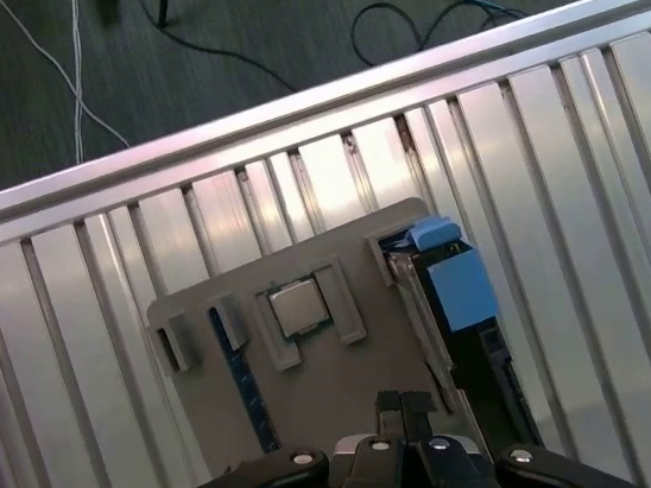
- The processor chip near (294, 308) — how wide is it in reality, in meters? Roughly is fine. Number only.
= 0.03
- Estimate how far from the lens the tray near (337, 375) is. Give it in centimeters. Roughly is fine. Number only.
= 32
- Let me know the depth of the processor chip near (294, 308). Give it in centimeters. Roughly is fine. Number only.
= 31
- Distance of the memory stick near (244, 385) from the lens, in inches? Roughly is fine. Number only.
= 12
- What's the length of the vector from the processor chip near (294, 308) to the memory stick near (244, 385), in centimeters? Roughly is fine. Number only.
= 6
